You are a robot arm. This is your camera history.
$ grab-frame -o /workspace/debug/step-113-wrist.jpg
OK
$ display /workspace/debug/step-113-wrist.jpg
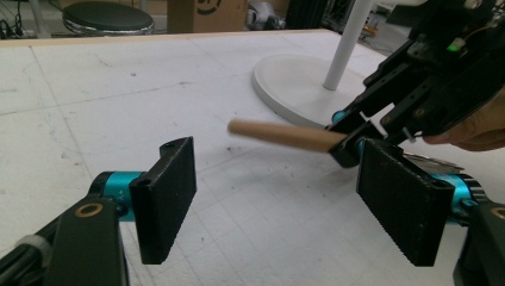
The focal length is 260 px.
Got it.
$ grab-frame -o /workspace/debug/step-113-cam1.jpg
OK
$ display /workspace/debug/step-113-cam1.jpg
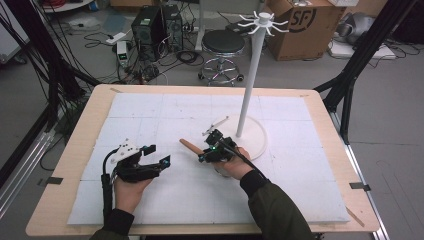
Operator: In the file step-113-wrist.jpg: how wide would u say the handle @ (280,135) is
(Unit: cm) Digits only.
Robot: 1.7
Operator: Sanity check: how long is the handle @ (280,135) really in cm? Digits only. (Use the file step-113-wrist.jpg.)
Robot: 9.0
